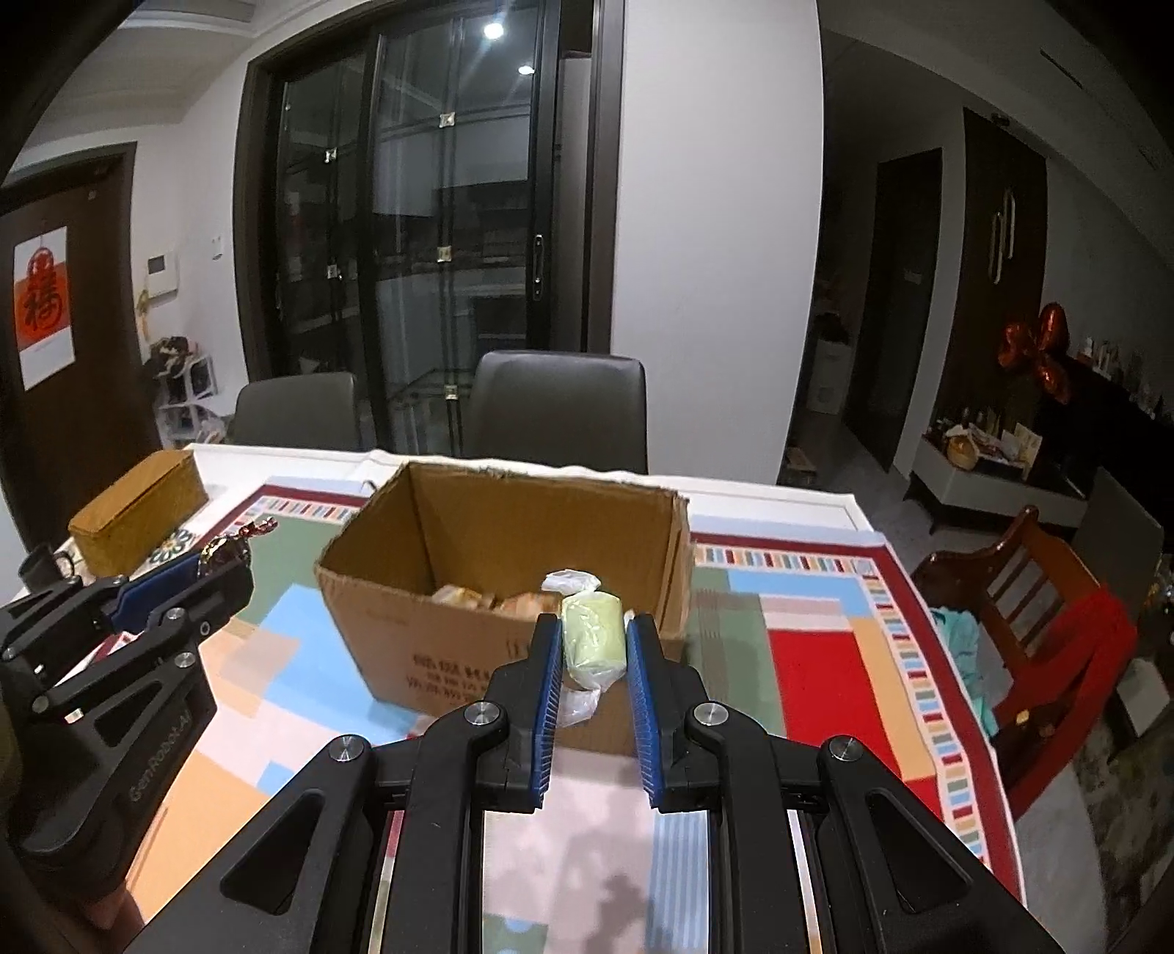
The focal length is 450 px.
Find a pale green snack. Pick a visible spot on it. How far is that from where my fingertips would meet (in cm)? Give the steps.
Where the fingertips would meet: at (597, 630), depth ≈ 12.9 cm
Pale green snack: at (593, 647), depth ≈ 11.6 cm
Ahead = object depth - fingertip depth = 11.6 - 12.9 = -1.3 cm
Right of the fingertips ≈ -0.1 cm
Down from the fingertips ≈ 0.1 cm
Total distance = √(ahead² + right² + down²) = √((-1.3)² + (-0.1)² + 0.1²) = 1.3 cm
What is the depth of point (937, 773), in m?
0.247
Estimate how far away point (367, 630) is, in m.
0.260
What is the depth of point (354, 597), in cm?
24.3
